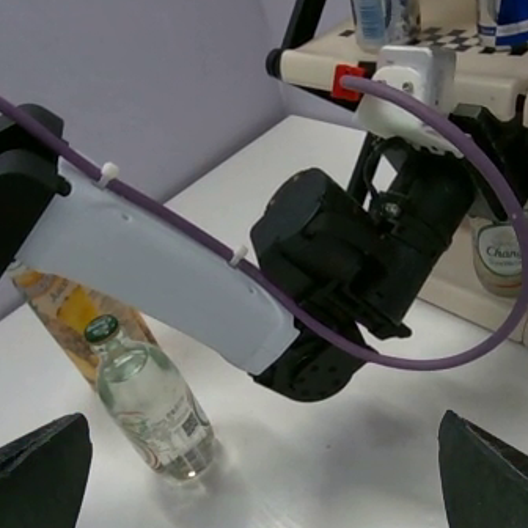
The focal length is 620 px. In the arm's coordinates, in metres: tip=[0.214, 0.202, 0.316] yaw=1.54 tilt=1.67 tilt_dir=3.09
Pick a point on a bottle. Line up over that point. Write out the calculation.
Bottle: pixel (142, 388)
Spot straight below the gripper: below the picture
Error right in the picture ~ -0.164 m
Error up in the picture ~ 0.216 m
Picture right, in the arm's axes = (cos(yaw), sin(yaw)) = (cos(1.54), sin(1.54)) = (0.031, 1.000)
Picture up, in the arm's axes = (-sin(yaw), cos(yaw)) = (-1.000, 0.031)
Move = error right * picture right + error up * picture up = -0.164 * (0.031, 1.000) + 0.216 * (-1.000, 0.031) = (-0.221, -0.157) m
New position = tip + move = (0.214, 0.202) + (-0.221, -0.157) = (-0.007, 0.045) m
Distance to move = sqrt((-0.221)**2 + (-0.157)**2) = 0.271 m
Already lined up (within 0.02 m)? 0.271 >= 0.02, so no
